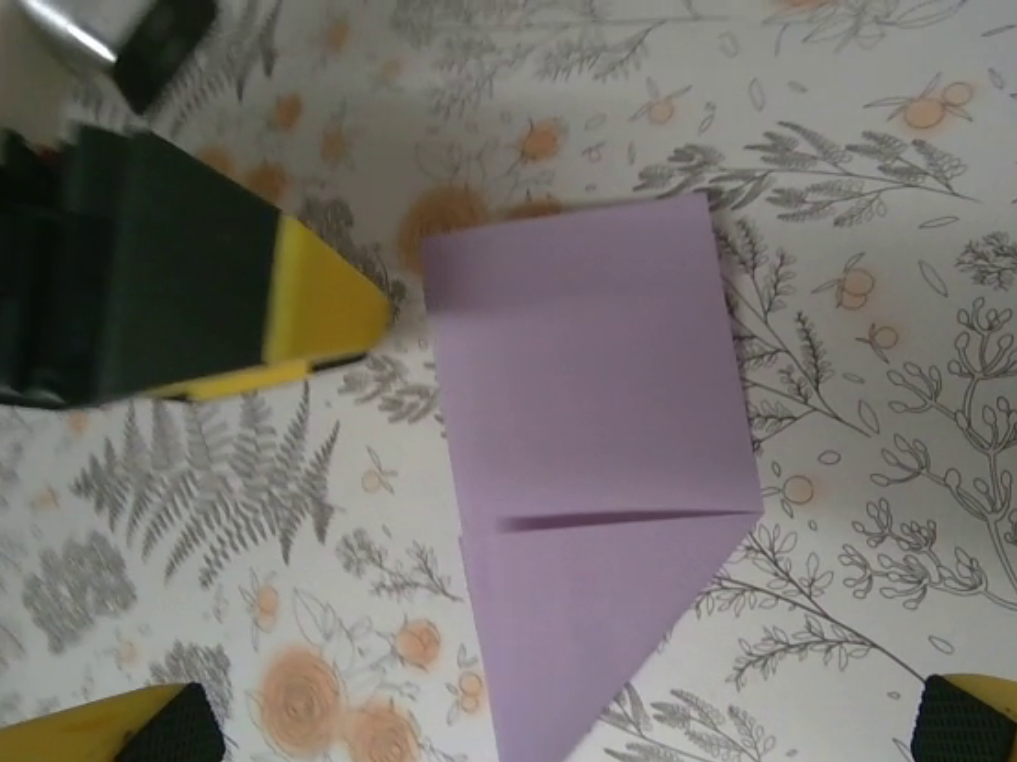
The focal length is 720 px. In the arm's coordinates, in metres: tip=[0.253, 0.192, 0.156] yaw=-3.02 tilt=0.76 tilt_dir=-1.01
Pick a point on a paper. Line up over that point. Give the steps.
Paper: at (601, 450)
Spot straight below the gripper: (736, 650)
Error right in the picture ≈ -0.041 m
Error up in the picture ≈ 0.067 m
Picture right, in the arm's axes = (cos(yaw), sin(yaw)) = (cos(-3.02), sin(-3.02)) = (-0.993, -0.121)
Picture up, in the arm's axes = (-sin(yaw), cos(yaw)) = (0.121, -0.993)
Move = error right · picture right + error up · picture up = -0.041 · (-0.993, -0.121) + 0.067 · (0.121, -0.993) = (0.049, -0.062) m
New position = tip + move = (0.253, 0.192) + (0.049, -0.062) = (0.302, 0.130) m
Length of the move = √(0.049² + (-0.062)²) = 0.079 m
Lined up already (within 0.02 m)? 0.079 ≥ 0.02, so no
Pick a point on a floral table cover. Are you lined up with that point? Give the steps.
Floral table cover: at (918, 166)
Spot straight below the gripper: (736, 650)
Error right in the picture ≈ 0.071 m
Error up in the picture ≈ 0.150 m
Picture right, in the arm's axes = (cos(yaw), sin(yaw)) = (cos(-3.02), sin(-3.02)) = (-0.993, -0.121)
Picture up, in the arm's axes = (-sin(yaw), cos(yaw)) = (0.121, -0.993)
Move = error right · picture right + error up · picture up = 0.071 · (-0.993, -0.121) + 0.150 · (0.121, -0.993) = (-0.052, -0.158) m
New position = tip + move = (0.253, 0.192) + (-0.052, -0.158) = (0.201, 0.034) m
Length of the move = √((-0.052)² + (-0.158)²) = 0.166 m
Lined up (within 0.02 m)? 0.166 ≥ 0.02, so no
